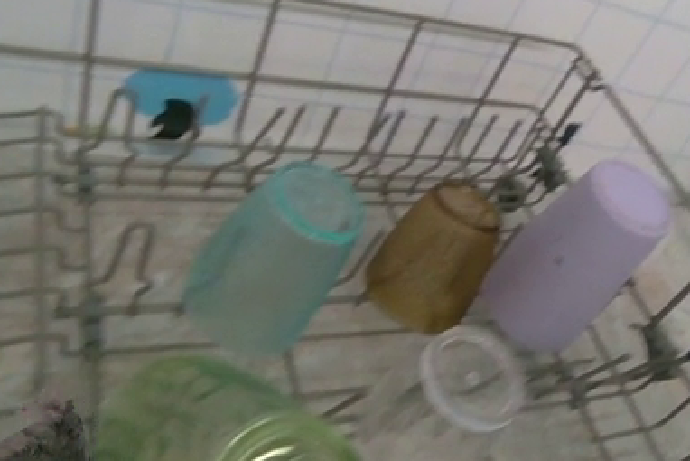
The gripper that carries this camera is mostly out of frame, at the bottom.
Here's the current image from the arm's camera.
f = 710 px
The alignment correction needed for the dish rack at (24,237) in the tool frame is 26.0 cm left and 15.5 cm down.
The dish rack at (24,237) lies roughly 44.3 cm from the fingertips.
